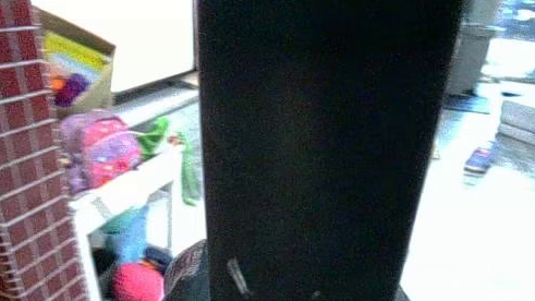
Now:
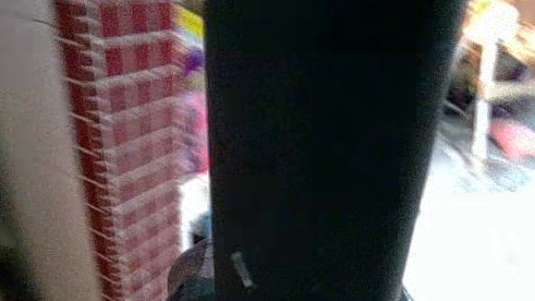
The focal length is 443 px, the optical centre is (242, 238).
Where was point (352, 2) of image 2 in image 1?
on the gripper
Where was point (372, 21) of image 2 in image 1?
on the gripper
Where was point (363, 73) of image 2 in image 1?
on the gripper
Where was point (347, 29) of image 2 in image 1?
on the gripper
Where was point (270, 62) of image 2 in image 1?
on the gripper
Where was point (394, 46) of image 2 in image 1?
on the gripper
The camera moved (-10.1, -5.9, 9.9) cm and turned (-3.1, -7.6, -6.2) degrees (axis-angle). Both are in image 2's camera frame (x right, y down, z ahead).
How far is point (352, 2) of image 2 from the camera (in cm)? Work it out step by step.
Same point in image 1: it moves with the camera, so can't triangulate
Depth by eye ≈ 4.6 cm
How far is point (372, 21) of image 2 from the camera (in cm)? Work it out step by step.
Same point in image 1: it moves with the camera, so can't triangulate
Depth by eye ≈ 4.7 cm
